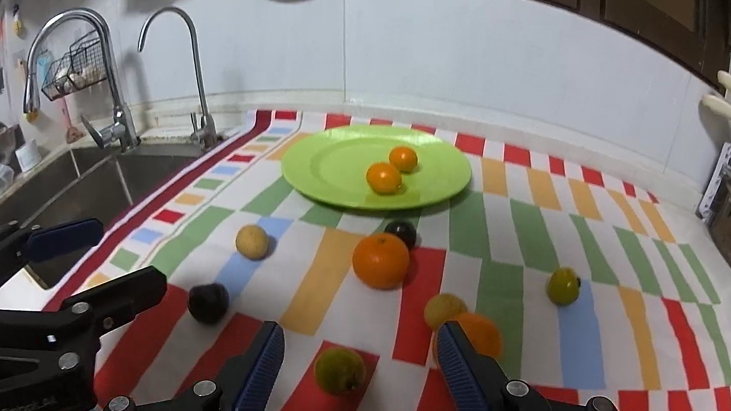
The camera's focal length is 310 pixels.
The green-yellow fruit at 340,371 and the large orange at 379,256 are 85 millimeters apart.
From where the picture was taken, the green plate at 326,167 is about 361 millimeters away.
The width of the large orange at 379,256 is 39 millimeters.
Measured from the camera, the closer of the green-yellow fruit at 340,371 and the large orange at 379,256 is the green-yellow fruit.
